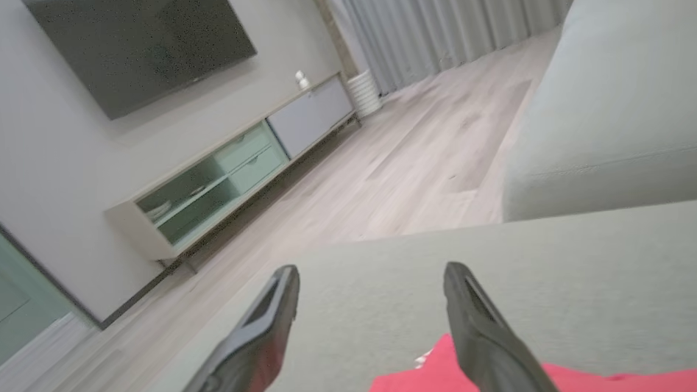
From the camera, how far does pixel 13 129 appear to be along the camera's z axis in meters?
1.792

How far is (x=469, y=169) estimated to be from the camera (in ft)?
4.855

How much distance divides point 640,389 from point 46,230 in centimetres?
233.0

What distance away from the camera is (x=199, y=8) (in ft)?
8.479

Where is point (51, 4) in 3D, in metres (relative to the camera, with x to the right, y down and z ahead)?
(-1.483, -0.952, 1.938)

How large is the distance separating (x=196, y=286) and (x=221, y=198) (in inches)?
24.28

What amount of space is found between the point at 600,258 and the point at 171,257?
2.083 m

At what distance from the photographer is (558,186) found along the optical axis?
1.708 ft

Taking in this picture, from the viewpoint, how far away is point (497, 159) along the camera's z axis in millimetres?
1434

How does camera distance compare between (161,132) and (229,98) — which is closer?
(161,132)

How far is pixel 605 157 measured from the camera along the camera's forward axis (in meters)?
0.487

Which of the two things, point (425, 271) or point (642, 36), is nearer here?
point (425, 271)

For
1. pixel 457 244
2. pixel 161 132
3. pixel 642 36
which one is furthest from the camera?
pixel 161 132

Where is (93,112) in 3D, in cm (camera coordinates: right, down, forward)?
(-137.9, -44.8, 206.2)

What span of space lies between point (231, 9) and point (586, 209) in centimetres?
288.8

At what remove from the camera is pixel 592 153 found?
502 millimetres

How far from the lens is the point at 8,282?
2212 mm

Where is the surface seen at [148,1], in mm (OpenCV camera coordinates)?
(-1181, -1140, 2319)

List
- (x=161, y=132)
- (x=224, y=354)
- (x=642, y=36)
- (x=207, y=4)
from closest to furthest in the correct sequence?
(x=224, y=354) → (x=642, y=36) → (x=161, y=132) → (x=207, y=4)

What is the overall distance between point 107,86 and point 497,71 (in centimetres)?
250.2

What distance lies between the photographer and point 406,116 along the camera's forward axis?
2868mm

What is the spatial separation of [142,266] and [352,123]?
223.3 centimetres
